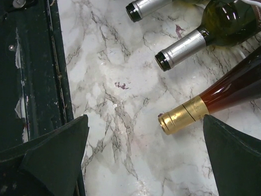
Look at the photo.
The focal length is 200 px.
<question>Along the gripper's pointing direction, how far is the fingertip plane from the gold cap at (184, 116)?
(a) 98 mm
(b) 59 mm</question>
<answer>(b)</answer>
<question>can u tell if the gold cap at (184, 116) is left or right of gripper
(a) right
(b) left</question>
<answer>(a)</answer>
